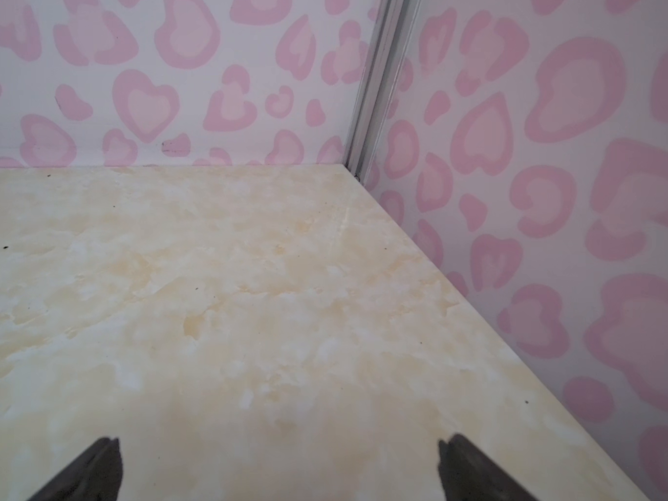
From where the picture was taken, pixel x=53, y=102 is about 325 mm away.
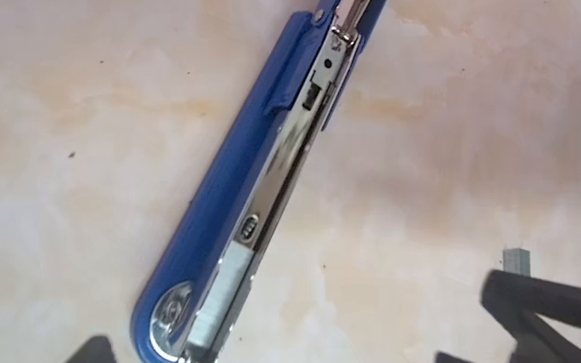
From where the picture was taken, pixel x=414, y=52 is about 258 mm away.
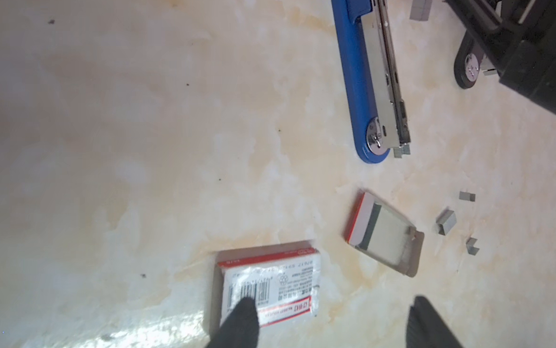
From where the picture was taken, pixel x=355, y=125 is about 238 mm away.
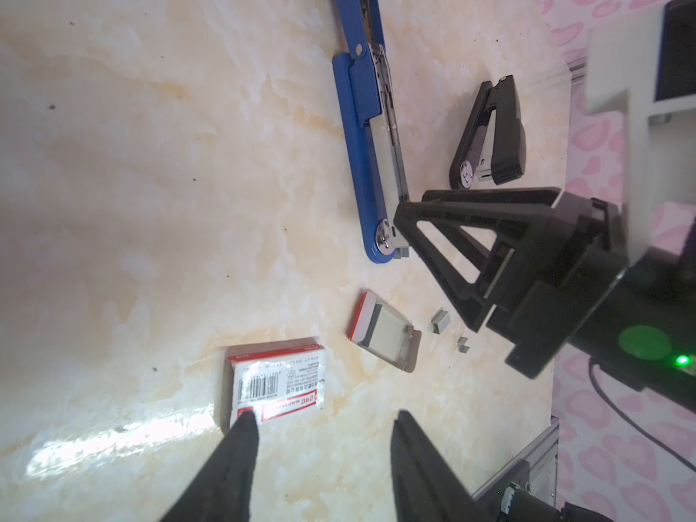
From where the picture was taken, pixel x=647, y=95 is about 117 mm away.
